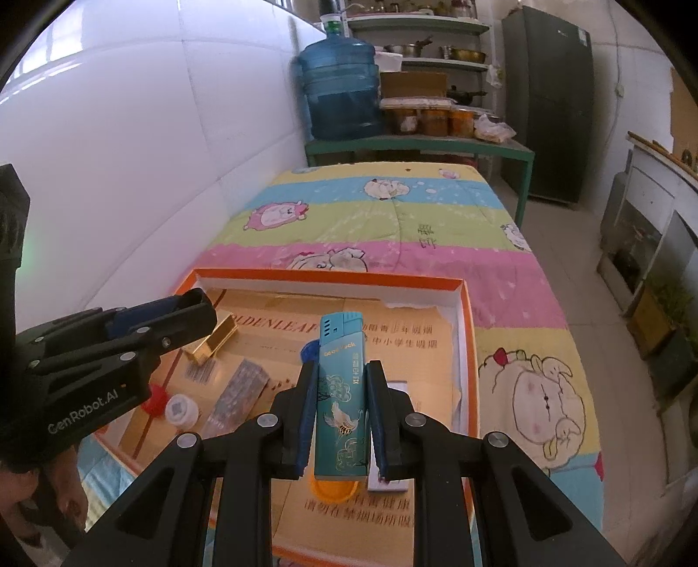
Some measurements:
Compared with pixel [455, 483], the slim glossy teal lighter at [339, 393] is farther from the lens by 6.2 cm.
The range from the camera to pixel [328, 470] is 9.3 cm.
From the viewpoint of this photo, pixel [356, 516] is 12.8 cm away.
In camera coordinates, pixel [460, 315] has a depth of 21.4 cm.
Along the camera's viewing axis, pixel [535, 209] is 140.6 cm out.
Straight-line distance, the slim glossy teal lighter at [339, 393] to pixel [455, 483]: 6.9 cm.
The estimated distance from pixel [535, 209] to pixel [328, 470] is 196.2 cm.
